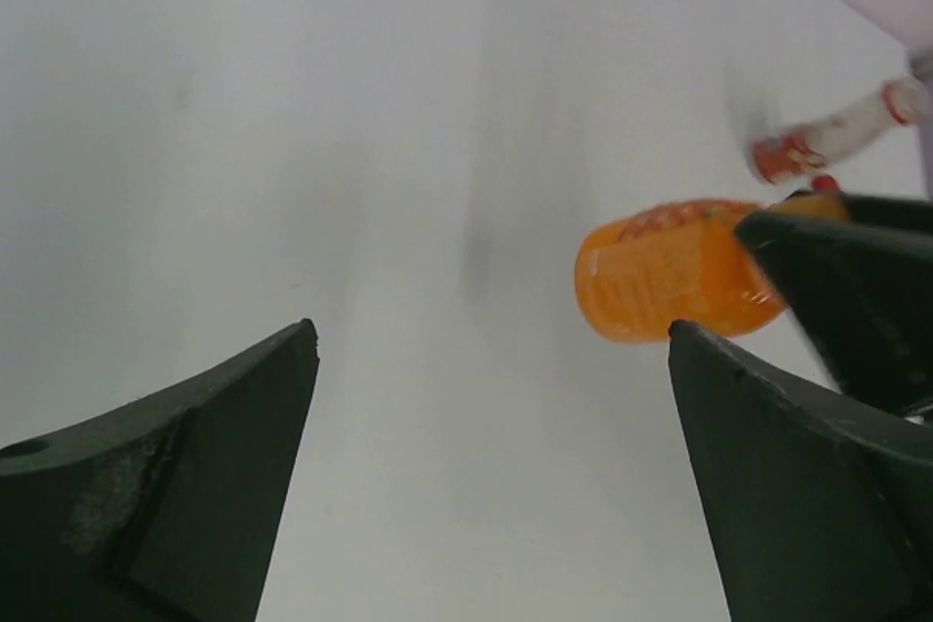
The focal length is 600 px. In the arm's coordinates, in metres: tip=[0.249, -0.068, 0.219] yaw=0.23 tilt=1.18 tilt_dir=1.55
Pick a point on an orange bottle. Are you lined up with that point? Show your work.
Orange bottle: pixel (652, 268)
Spot straight below the gripper: (299, 367)
Offset right in the picture ≈ 0.111 m
Offset up in the picture ≈ 0.037 m
Picture right, in the arm's axes = (cos(yaw), sin(yaw)) = (cos(0.23), sin(0.23)) = (0.974, 0.228)
Picture up, in the arm's axes = (-sin(yaw), cos(yaw)) = (-0.228, 0.974)
Move = offset right × picture right + offset up × picture up = 0.111 × (0.974, 0.228) + 0.037 × (-0.228, 0.974) = (0.100, 0.061) m
New position = tip + move = (0.249, -0.068) + (0.100, 0.061) = (0.349, -0.007) m
Length of the move = √(0.100² + 0.061²) = 0.117 m
Lined up (within 0.02 m)? 0.117 ≥ 0.02, so no
